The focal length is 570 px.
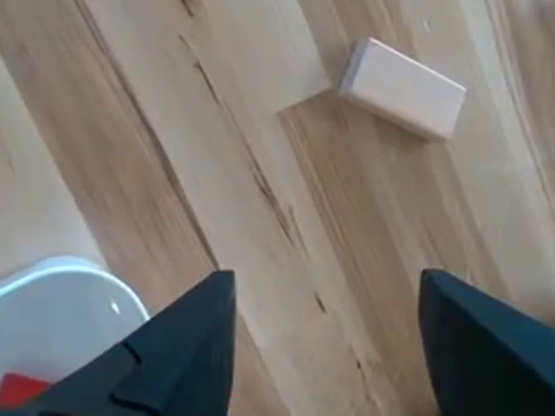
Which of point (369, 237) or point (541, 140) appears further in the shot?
point (541, 140)

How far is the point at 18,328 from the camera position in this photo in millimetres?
238

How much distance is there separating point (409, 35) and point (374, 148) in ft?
0.205

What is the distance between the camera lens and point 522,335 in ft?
0.255

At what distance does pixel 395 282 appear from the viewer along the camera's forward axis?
301mm

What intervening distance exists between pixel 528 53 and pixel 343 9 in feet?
0.385

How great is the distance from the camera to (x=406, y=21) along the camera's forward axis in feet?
0.959

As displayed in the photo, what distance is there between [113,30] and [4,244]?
0.102 meters

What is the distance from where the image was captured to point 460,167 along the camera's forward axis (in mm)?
310

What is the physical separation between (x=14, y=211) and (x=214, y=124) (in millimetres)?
94

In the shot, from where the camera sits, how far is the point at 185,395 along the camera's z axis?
0.226 feet

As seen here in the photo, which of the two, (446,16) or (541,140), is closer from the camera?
(446,16)

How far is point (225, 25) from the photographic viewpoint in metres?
0.261

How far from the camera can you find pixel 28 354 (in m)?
0.240

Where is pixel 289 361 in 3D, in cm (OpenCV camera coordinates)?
(0.6, 7.6, 28.4)

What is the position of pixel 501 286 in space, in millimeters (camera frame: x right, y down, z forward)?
(129, 45, 325)

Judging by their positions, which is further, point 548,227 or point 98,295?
point 548,227
